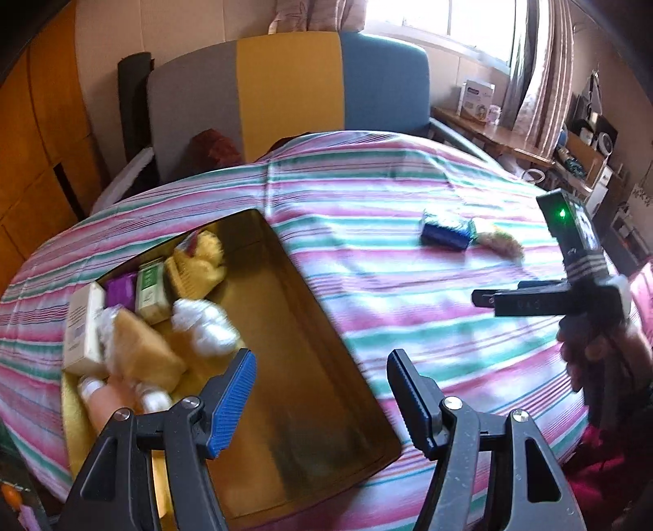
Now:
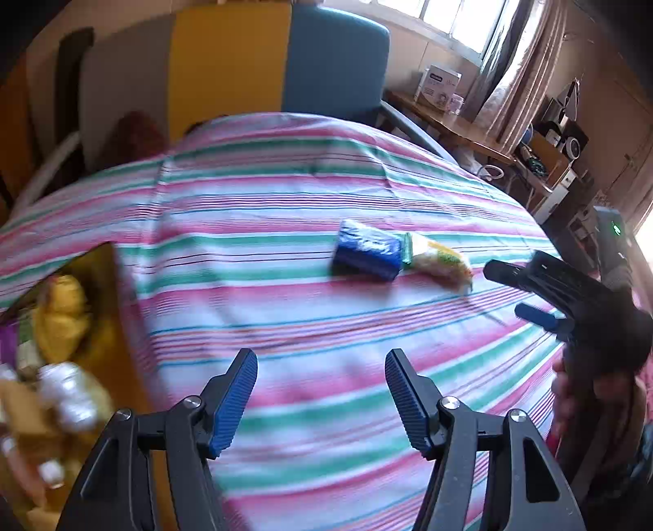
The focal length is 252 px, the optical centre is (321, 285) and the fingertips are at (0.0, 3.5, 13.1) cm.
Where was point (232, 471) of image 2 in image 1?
[369, 377]
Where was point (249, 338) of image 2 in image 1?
[372, 281]
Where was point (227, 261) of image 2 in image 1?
[344, 233]
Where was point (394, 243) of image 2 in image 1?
[464, 222]
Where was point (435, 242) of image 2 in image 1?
[493, 224]
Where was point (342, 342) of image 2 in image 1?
[438, 287]
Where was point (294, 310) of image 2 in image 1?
[401, 265]
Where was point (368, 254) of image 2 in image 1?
[447, 229]
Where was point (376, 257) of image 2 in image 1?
[452, 232]
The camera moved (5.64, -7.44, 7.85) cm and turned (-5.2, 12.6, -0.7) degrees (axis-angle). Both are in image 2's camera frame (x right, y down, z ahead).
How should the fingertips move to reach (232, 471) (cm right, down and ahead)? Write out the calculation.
In image 1: (369, 377)
Lens distortion: too large to triangulate
Depth by eye: about 14.0 cm
Right of the camera: about -6.6 cm
Down from the camera: about 13.7 cm
Offset = (right, down, depth) - fingertips = (-6.6, 13.7, 14.0) - (0.0, 3.5, 13.1) = (-6.6, 10.2, 0.9) cm
Between the fingers? no
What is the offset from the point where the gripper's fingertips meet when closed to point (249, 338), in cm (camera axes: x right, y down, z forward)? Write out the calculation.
In image 1: (372, 281)
Lens distortion: small
Corrected for the turn = (372, 281) rotated by (5.2, -12.6, 0.7) degrees = (316, 259)
Parallax in y = 259 - 338 = -79 px
Pixels from centre = 259 - 285 = -26 px
Depth = (focal length * move down - pixels from centre * move ahead) / parallax = (252 * (-7.44) - (-26) * 7.85) / (-79) = (-1874.88 - (-204.1)) / (-79) = -1670.78 / (-79) = 21.1 cm
Right of the camera: about -6.2 cm
Down from the camera: about 4.7 cm
Offset = (right, down, depth) - fingertips = (-6.2, 4.7, 21.1) - (0.0, 3.5, 13.1) = (-6.2, 1.2, 8.0) cm
Between the fingers? no
